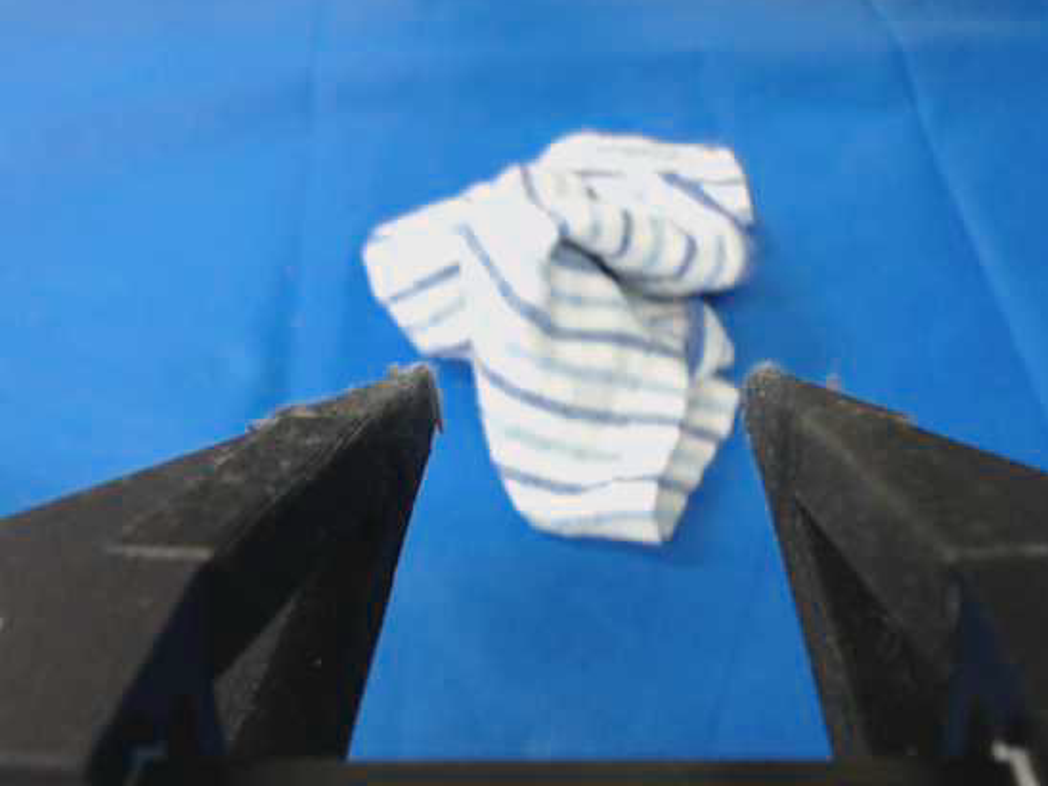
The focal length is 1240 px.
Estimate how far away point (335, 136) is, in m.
0.56
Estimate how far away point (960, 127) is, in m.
0.58
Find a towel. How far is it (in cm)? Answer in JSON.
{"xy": [559, 278], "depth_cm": 40.1}
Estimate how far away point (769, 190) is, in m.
0.54
